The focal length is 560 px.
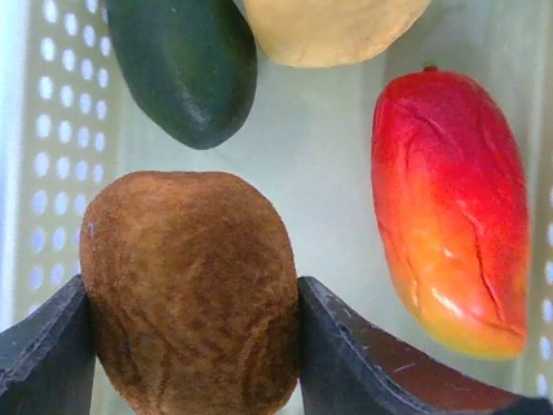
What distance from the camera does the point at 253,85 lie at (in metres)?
0.23

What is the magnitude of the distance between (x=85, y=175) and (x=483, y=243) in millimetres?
164

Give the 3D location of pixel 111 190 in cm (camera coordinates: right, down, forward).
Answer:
(-3.8, -0.4, 12.5)

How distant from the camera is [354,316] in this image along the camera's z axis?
4.53 inches

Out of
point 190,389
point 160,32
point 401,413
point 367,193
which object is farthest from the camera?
point 367,193

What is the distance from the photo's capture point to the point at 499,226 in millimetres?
209

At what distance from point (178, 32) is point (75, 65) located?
0.05 m

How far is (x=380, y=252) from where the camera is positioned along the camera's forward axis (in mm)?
257

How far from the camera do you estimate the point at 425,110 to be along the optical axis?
0.714 ft

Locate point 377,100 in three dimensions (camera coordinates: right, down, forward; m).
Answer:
(0.040, -0.043, 0.235)

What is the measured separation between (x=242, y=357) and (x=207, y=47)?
0.14m

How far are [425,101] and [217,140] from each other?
0.08 meters

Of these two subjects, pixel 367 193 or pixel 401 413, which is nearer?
pixel 401 413

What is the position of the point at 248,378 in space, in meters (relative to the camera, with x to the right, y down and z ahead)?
(-0.006, 0.037, 0.118)

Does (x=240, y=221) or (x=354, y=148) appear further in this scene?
(x=354, y=148)

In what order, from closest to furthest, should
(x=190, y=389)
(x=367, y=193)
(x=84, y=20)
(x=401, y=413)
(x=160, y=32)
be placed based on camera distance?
(x=401, y=413) < (x=190, y=389) < (x=160, y=32) < (x=84, y=20) < (x=367, y=193)

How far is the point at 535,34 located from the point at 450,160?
0.09 m

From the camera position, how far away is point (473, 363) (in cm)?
25.2

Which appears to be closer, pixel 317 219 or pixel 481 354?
pixel 481 354

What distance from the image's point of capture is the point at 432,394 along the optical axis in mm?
75

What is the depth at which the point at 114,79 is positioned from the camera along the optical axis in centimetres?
26.3

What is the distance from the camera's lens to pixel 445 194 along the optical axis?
20.9 cm

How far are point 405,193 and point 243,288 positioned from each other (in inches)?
4.48
